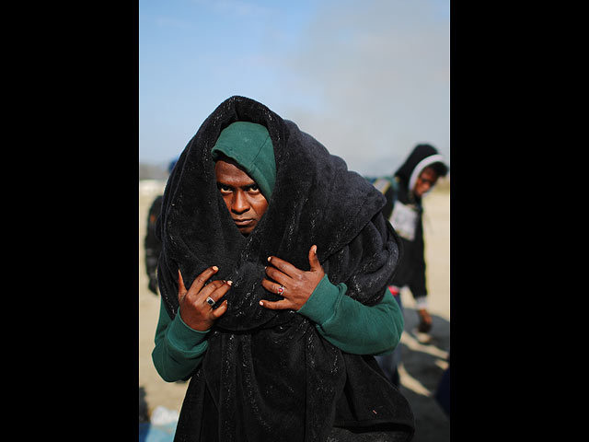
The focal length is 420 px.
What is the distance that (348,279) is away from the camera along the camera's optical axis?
1366 mm

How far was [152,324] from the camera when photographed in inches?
261

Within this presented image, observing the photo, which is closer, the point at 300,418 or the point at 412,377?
the point at 300,418

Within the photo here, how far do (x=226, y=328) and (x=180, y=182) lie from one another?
461 millimetres

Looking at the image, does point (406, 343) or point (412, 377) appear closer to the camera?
point (412, 377)

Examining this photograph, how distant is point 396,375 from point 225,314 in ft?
8.74

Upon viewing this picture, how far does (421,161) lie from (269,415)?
3.77m

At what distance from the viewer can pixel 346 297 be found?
1.29 metres

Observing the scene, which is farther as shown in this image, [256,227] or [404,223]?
[404,223]

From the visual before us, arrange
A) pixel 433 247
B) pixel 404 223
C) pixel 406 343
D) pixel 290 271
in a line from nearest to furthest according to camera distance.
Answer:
1. pixel 290 271
2. pixel 404 223
3. pixel 406 343
4. pixel 433 247

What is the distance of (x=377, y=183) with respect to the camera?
13.9 ft

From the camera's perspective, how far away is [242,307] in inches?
49.7

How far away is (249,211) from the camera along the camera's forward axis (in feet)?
4.32

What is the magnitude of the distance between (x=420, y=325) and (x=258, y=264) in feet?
16.0

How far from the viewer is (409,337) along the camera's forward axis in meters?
5.75

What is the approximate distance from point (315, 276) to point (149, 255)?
3.46m

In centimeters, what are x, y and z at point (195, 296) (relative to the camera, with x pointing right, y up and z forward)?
(-29, -22, 123)

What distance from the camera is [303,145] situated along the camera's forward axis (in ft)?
4.27

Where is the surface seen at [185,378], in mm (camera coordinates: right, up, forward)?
(-374, -541, 1453)

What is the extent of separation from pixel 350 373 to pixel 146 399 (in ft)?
11.2

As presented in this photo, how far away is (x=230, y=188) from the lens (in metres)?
1.32

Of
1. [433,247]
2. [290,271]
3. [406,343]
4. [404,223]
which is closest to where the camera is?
[290,271]

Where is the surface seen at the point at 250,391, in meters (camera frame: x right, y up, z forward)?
(-0.14, -0.53, 1.32)
